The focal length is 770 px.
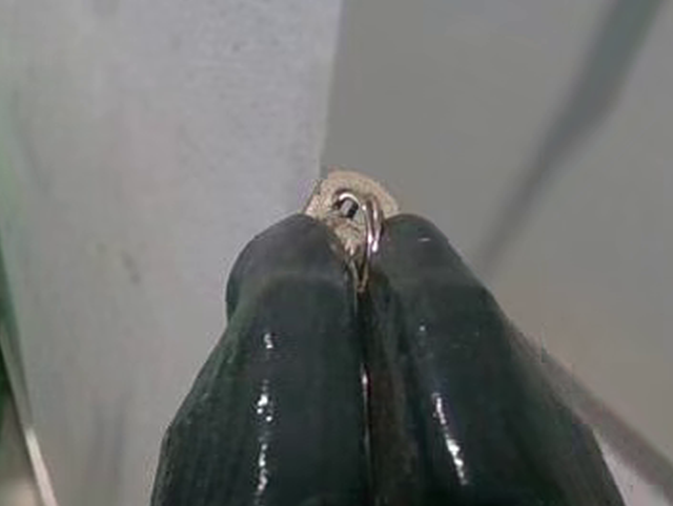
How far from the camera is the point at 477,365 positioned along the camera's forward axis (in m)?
0.07

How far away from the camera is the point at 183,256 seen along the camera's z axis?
37.6 centimetres

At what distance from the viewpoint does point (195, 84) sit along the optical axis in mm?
316

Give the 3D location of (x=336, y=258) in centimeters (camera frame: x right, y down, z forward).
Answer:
(0.0, 0.1, 8.5)

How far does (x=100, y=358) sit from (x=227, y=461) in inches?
23.12

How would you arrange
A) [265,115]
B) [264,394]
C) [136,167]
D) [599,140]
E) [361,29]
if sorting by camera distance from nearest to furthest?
1. [264,394]
2. [599,140]
3. [361,29]
4. [265,115]
5. [136,167]

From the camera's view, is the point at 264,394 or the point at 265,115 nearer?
the point at 264,394

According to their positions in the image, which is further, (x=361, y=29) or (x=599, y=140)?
(x=361, y=29)

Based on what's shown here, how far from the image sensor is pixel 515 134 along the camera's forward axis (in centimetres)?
14.7

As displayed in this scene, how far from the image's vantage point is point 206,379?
70 mm

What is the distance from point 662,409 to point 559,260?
30mm

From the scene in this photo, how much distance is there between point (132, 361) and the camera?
0.52 m

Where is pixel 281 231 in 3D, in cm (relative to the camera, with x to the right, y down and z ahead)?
(-0.7, -0.3, 9.4)

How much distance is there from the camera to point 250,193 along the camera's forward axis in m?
0.28

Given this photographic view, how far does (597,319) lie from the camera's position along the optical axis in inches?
5.44

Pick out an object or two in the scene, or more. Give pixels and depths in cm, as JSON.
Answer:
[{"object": "key", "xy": [349, 212], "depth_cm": 10.4}]

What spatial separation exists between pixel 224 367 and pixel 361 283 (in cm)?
2.4

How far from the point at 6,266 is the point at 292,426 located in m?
1.06
